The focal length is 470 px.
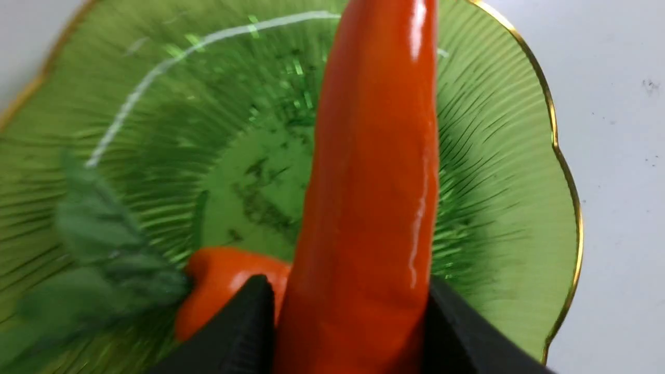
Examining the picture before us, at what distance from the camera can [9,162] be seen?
0.520ft

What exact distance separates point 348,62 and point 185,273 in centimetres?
11.7

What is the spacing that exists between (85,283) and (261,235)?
78mm

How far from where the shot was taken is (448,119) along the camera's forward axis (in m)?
0.249

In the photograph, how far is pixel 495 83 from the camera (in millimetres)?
238

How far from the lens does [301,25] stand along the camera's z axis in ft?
0.710

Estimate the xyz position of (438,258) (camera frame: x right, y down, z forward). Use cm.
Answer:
(5.5, 3.5, 24.9)

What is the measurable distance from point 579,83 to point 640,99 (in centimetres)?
5.0

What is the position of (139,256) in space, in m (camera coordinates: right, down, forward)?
(-0.075, 0.024, 0.180)

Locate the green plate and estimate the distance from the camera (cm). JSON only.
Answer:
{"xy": [493, 182], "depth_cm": 24.8}

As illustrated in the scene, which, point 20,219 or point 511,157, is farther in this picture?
point 511,157

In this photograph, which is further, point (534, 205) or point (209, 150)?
point (534, 205)

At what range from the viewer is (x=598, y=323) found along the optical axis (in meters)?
0.281

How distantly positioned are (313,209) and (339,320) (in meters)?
0.024

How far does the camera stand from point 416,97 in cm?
9.8

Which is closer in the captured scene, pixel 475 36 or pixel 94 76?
pixel 94 76

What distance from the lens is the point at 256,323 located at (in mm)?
95

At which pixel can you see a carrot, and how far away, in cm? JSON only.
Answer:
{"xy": [374, 182], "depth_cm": 9.6}

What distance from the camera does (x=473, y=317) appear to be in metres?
0.093
